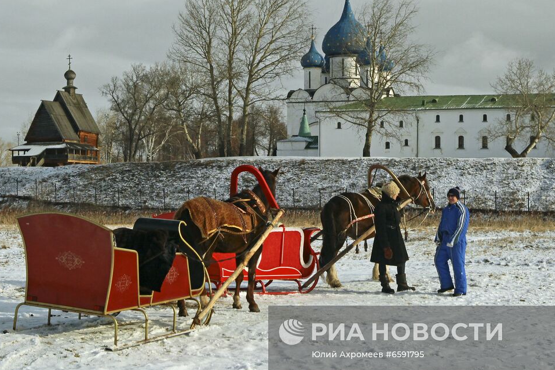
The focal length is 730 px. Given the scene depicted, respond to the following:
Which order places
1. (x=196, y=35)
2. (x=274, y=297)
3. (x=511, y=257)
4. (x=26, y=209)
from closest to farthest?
(x=274, y=297) → (x=511, y=257) → (x=26, y=209) → (x=196, y=35)

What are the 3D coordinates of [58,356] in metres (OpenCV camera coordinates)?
(-2.22, 1.73, 7.44)

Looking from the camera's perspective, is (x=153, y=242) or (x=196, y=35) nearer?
(x=153, y=242)

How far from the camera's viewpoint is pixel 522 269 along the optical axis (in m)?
15.3

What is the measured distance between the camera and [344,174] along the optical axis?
45840mm

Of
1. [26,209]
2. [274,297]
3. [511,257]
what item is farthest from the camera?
[26,209]

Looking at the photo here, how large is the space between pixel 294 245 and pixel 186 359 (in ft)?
14.9

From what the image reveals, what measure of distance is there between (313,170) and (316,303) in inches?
1431

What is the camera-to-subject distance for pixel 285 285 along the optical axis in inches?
532

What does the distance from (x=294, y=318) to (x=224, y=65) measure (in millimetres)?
44562

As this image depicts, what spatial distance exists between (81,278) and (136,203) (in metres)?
36.0

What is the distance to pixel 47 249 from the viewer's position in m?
8.02

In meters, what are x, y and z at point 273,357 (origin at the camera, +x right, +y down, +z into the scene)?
(-0.05, 1.81, 7.72)

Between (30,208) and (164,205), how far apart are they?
8328 millimetres

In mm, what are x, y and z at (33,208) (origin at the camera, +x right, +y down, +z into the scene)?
(-14541, 1398, 43502)

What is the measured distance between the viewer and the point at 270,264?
38.5ft

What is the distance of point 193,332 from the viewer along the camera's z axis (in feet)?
29.0

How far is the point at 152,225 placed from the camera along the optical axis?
27.5 feet

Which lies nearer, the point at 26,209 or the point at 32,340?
the point at 32,340

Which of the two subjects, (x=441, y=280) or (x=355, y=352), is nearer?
(x=355, y=352)

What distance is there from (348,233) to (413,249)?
27.8ft

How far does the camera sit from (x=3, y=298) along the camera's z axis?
1112 centimetres

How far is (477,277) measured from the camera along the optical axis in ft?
45.6
